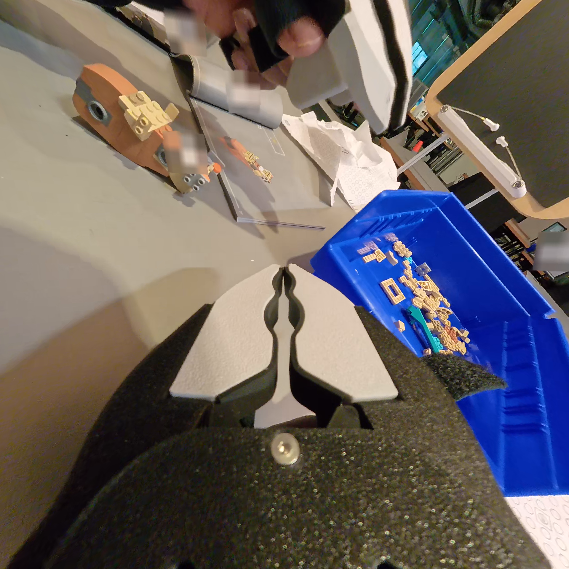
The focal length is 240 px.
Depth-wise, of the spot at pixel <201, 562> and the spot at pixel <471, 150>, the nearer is the spot at pixel <201, 562>.
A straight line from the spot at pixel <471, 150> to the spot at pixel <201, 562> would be 58 cm long.
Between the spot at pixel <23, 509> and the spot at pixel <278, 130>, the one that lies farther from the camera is the spot at pixel <278, 130>.
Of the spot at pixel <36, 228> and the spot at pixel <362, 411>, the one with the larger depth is the spot at pixel <36, 228>.
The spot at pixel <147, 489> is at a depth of 4 cm.
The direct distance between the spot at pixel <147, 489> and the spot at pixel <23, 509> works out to 9 cm.
